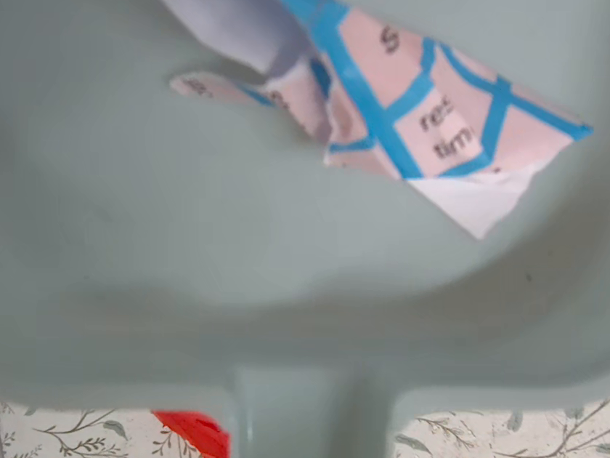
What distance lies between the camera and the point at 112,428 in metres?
0.433

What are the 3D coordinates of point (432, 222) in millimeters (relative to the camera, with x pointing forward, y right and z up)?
(83, 21, 1)

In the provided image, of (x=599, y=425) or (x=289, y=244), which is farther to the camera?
(x=599, y=425)

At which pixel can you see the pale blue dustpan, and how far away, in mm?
[245,213], 80 mm

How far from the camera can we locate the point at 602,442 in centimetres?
35.8

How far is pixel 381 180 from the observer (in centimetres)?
8.3

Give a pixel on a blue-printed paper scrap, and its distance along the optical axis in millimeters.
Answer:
(343,70), 76 millimeters

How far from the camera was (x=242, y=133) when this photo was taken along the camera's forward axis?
79mm

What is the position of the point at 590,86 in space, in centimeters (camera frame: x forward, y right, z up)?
(8.1, 4.5, 2.0)

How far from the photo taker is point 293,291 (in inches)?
3.17

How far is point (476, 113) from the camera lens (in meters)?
0.080

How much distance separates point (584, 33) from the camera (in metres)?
0.082

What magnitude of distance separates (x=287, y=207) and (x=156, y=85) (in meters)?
0.026

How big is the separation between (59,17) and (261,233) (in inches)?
1.64

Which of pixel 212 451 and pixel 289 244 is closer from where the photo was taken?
pixel 289 244

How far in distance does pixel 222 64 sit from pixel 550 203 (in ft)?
0.185

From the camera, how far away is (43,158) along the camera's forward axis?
77 mm
